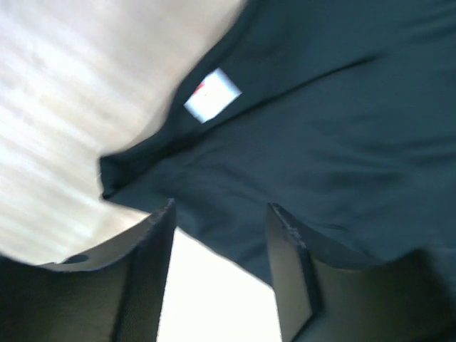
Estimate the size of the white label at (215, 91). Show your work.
True span ≈ 3.9 cm
Opposite edges: (191, 113), (229, 80)
Apparent span = √((229 − 191)² + (113 − 80)²) = 50 px
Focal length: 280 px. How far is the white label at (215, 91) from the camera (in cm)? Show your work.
Distance = focal length × true span / apparent span = 280 × 3.9 / 50 = 21.8 cm
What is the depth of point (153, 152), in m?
0.233
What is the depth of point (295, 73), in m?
0.215
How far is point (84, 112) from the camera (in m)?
0.218
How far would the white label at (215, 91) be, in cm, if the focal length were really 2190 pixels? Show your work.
Distance = focal length × true span / apparent span = 2190 × 3.9 / 50 = 170.8 cm
